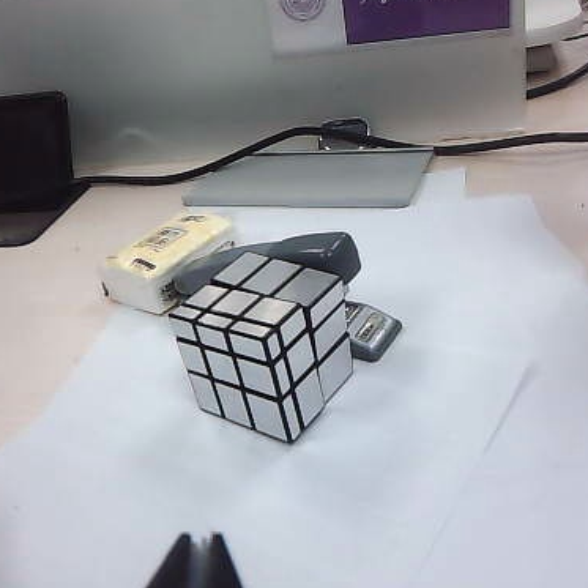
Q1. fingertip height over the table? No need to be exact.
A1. The tips are 150 mm up.

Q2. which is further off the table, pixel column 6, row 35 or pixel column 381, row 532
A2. Pixel column 6, row 35 is higher.

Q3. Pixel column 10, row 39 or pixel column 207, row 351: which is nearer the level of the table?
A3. Pixel column 207, row 351 is lower.

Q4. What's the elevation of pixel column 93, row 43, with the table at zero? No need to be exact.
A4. It's 109 mm up.

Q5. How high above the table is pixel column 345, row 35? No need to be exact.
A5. Its height is 90 mm.

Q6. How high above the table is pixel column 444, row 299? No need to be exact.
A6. Its height is 0 mm.

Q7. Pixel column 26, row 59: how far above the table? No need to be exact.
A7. It's 103 mm up.

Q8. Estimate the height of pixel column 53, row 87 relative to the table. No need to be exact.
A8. It's 76 mm up.

